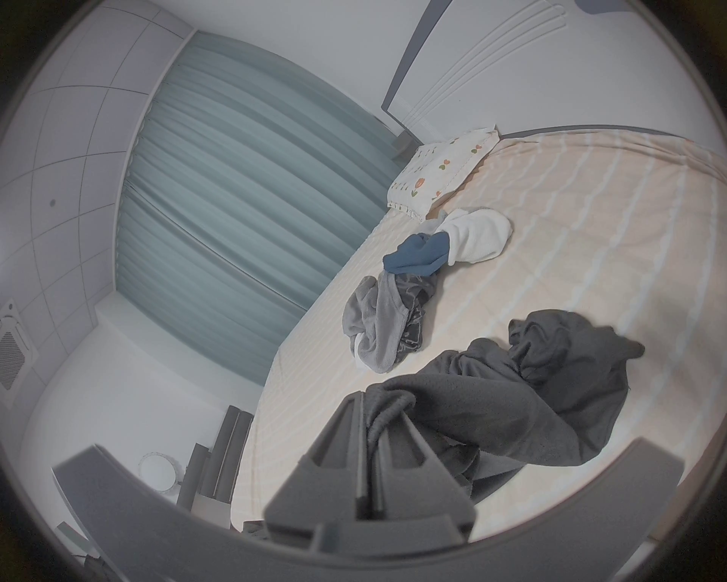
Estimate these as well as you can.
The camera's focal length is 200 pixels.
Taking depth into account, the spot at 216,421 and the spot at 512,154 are 3.6 m apart.
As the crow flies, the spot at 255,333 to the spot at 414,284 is 2.2 m.
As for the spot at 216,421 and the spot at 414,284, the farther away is the spot at 216,421.
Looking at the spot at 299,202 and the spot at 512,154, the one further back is the spot at 299,202.
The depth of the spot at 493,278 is 0.3 m.
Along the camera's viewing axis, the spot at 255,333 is 2.1 m out.
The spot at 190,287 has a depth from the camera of 1.7 m.
